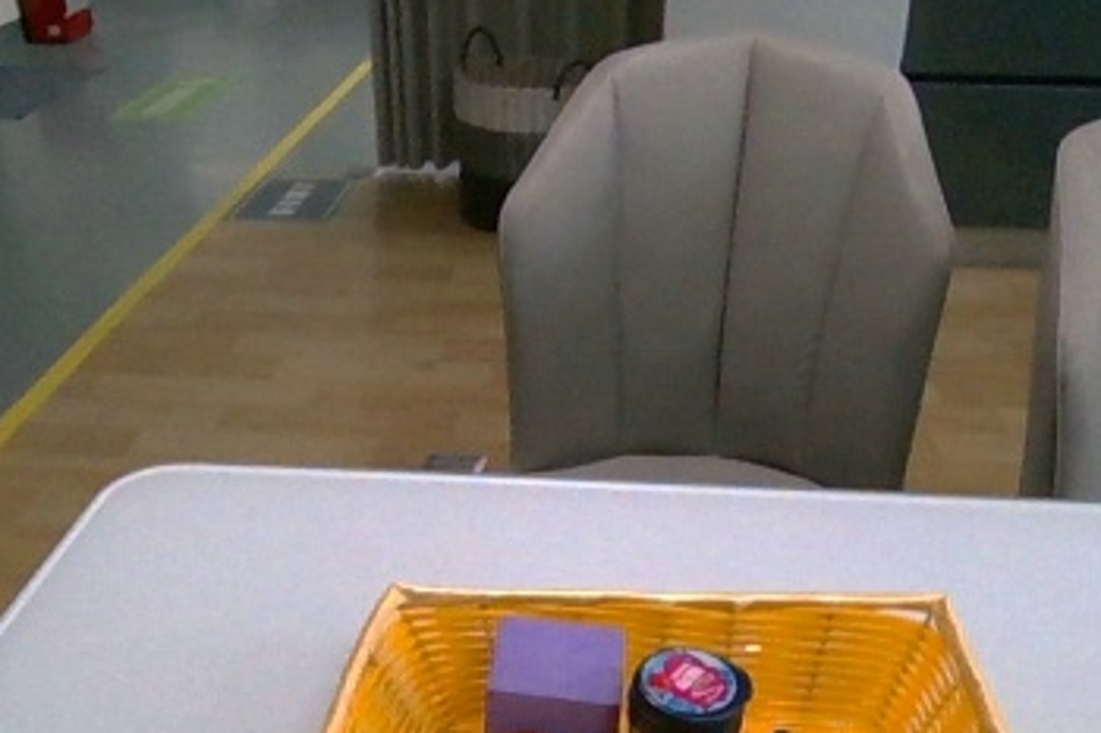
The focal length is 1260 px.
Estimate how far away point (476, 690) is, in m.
0.611
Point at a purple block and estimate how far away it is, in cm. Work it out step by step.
Location: (558, 674)
Opposite edges: (488, 682), (620, 699)
Size in the image = √((620 − 488)² + (699 − 682)²) = 133 px
Physical size ≈ 5.7 cm
Distance from the camera = focal length × physical size / size in the image = 1260 × 5.7 / 133 = 54.0 cm
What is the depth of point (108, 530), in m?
0.814
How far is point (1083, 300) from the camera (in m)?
1.010
